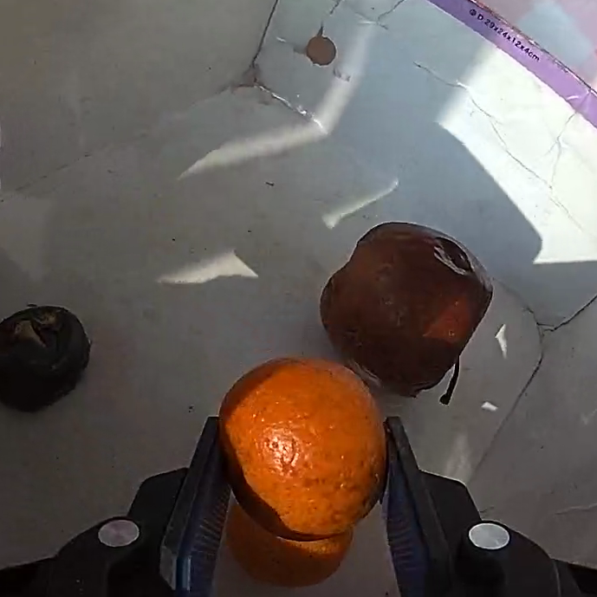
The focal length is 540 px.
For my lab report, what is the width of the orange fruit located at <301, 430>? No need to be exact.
Around 3 cm
